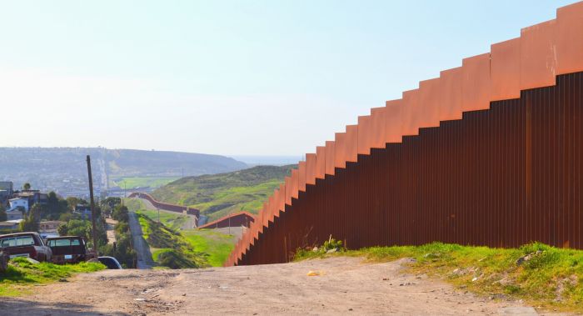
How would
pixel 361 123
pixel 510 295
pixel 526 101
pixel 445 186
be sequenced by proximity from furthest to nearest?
pixel 361 123 → pixel 445 186 → pixel 526 101 → pixel 510 295

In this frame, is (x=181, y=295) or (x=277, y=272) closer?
(x=181, y=295)

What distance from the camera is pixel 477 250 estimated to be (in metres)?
17.2

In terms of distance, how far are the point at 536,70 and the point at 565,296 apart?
591 cm

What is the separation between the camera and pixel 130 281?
18.0 m

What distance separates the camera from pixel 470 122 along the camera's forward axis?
18703 millimetres

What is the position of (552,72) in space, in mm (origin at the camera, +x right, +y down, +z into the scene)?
(5793, -1885, 15758)

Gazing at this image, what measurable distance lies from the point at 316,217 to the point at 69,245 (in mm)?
9858

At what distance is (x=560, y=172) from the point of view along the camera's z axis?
51.8ft

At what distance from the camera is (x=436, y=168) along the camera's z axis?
2030cm

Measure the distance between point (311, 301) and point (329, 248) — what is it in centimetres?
1236

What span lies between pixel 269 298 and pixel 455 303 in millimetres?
3617

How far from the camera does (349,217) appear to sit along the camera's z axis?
83.2 ft

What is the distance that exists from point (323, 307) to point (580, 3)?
8.46 metres

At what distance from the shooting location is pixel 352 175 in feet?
83.2

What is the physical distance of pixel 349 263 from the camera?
21016 millimetres

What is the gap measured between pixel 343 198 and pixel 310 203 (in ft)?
10.8

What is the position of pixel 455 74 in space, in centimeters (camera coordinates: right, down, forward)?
(447, -228, 1942)

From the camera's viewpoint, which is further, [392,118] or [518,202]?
[392,118]

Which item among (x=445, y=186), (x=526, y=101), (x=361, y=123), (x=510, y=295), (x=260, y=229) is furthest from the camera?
(x=260, y=229)

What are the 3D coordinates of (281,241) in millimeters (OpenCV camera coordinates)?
(-434, 3771, 32156)

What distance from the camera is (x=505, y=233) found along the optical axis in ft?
57.4
